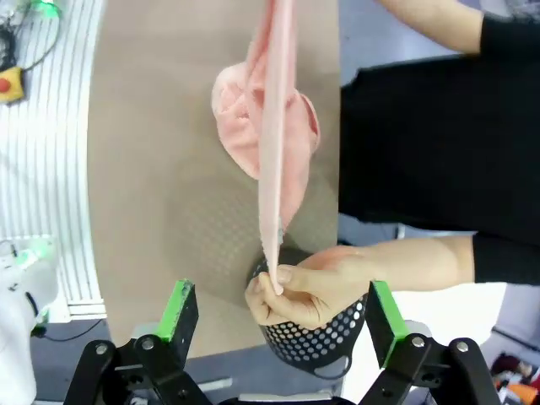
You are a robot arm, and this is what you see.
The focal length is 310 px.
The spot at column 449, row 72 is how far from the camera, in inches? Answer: About 19.5 inches.
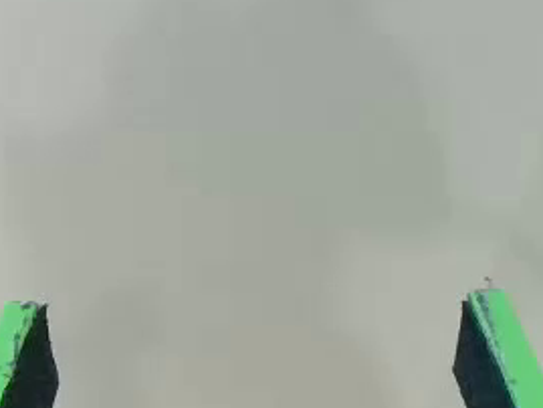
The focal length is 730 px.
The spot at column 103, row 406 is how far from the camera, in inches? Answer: About 10.3 inches.
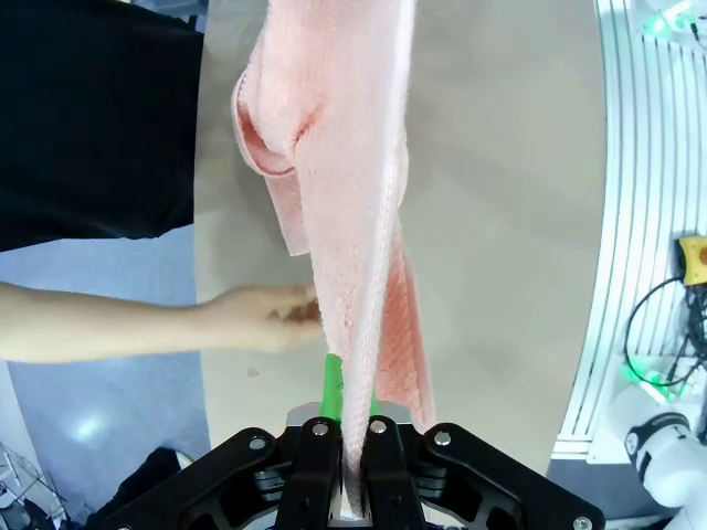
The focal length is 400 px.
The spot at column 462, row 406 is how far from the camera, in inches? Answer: About 21.9 inches.
